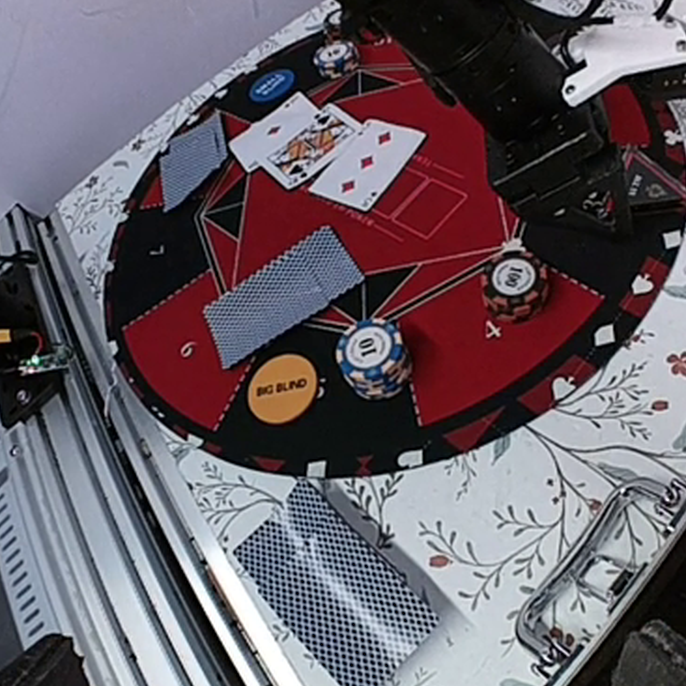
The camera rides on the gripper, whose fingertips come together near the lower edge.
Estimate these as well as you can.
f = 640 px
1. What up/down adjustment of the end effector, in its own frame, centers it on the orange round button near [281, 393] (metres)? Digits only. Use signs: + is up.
-0.112
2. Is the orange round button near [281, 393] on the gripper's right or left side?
left
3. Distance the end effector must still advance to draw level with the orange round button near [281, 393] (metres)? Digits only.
0.292
